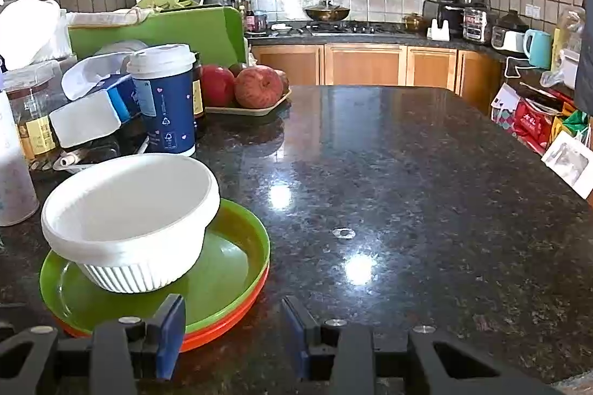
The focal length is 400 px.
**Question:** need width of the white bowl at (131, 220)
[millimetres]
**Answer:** Around 118 mm.

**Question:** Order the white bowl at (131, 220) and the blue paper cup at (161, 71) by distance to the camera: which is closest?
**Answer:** The white bowl.

